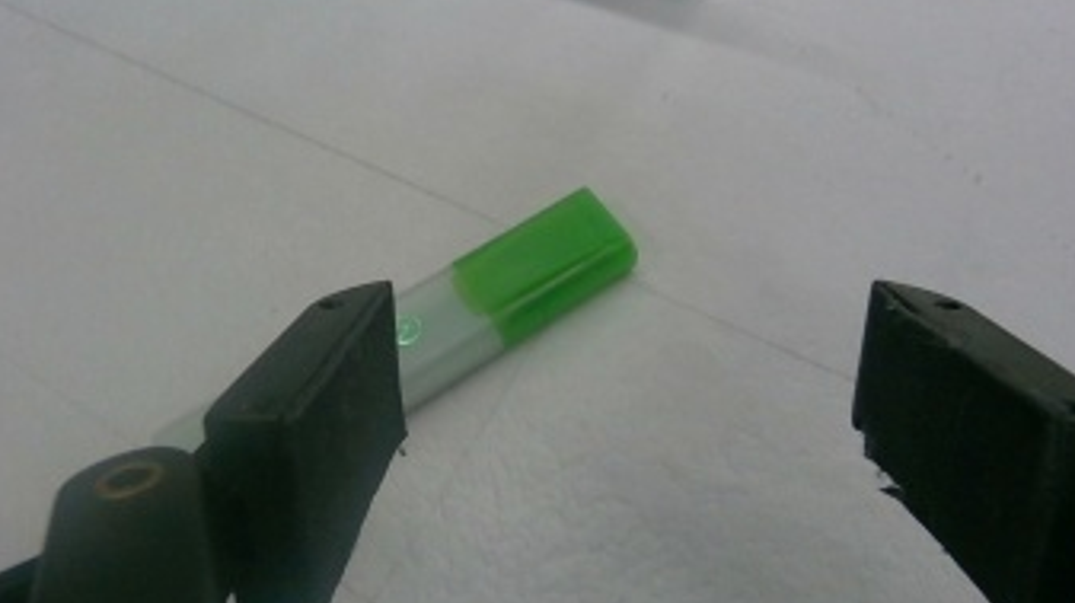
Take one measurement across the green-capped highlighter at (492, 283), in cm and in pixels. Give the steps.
Physical span ≈ 2.4 cm
Endpoints: (473, 252), (526, 336)
Apparent span = √((526 - 473)² + (336 - 252)²) = 99 px
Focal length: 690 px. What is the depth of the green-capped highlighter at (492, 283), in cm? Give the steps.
Depth = focal length · physical span / apparent span = 690 · 2.4 / 99 = 16.7 cm
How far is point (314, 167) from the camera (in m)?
0.203
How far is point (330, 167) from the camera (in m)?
0.203
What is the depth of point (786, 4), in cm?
22.4
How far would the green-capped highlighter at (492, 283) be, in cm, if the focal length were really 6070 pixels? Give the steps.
Depth = focal length · physical span / apparent span = 6070 · 2.4 / 99 = 147.2 cm
